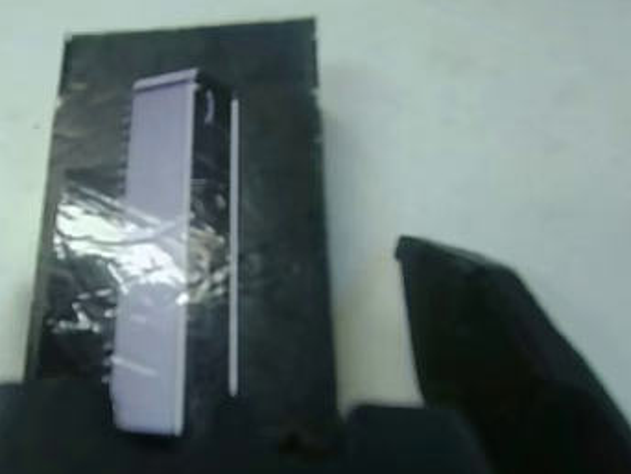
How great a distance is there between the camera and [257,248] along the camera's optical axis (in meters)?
0.10

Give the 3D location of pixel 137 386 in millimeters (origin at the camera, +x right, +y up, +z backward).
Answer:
(-29, -25, -86)

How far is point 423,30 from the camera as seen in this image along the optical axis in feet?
0.50

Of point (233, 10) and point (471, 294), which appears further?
point (233, 10)

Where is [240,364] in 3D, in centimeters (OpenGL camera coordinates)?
(-1.2, -2.1, -8.9)

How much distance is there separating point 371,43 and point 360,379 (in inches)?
3.37

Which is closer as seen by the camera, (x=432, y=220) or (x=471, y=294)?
(x=471, y=294)

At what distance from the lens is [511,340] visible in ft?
0.27

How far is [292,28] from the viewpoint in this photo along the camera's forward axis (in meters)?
0.12

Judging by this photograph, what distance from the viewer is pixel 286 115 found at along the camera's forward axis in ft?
0.36

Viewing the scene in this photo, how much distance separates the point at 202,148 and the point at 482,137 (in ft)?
0.23

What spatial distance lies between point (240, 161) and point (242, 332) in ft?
0.11

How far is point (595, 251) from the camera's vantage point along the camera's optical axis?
0.13 m

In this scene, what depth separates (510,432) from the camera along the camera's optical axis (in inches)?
3.10

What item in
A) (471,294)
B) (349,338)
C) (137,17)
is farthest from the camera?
(137,17)

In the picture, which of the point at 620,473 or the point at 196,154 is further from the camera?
the point at 196,154

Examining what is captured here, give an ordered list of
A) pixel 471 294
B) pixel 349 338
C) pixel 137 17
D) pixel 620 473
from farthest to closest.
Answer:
pixel 137 17 → pixel 349 338 → pixel 471 294 → pixel 620 473

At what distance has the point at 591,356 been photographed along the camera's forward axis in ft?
0.40

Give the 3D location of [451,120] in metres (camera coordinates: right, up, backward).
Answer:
(0.031, 0.027, -0.142)

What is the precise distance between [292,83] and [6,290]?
81mm

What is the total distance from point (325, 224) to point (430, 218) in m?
0.04

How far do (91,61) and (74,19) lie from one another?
0.166 feet

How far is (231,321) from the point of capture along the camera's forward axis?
3.62 inches
